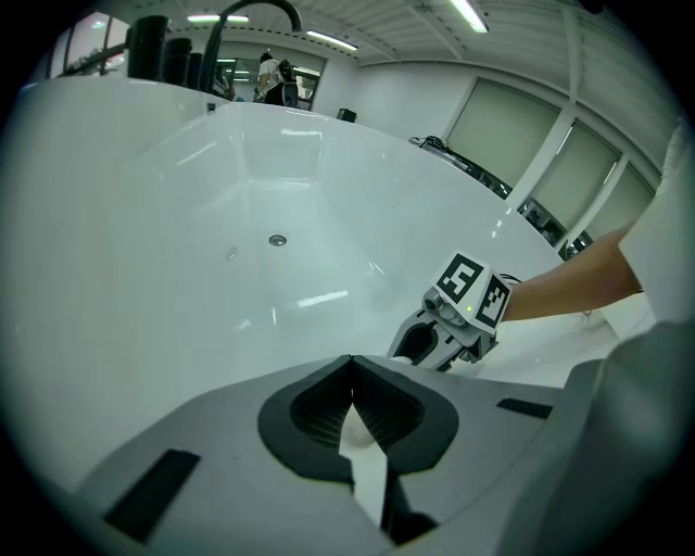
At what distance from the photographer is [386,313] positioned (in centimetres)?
51.9

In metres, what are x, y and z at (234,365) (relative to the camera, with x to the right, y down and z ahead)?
(-0.263, 0.205, 0.310)

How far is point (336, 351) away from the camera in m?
0.401

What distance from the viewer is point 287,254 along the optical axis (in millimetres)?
561

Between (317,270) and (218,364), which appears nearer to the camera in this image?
(218,364)

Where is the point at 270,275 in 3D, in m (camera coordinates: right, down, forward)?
(-0.241, -0.006, 0.490)

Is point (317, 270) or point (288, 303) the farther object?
point (317, 270)

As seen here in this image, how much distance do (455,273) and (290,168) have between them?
3.484 ft

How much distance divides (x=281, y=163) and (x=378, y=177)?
62.1 cm

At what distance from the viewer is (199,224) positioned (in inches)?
20.41

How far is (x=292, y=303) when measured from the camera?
1.491ft

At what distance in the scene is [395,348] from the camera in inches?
9.26

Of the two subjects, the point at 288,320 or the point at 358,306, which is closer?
the point at 288,320

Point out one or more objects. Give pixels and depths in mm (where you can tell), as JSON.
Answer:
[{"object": "dark curved faucet", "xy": [210, 57]}, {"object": "round drain", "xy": [277, 240], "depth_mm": 589}]

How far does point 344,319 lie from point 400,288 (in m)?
0.232

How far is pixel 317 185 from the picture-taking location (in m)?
0.950

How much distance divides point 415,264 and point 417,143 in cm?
282.4

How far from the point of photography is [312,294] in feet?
1.615
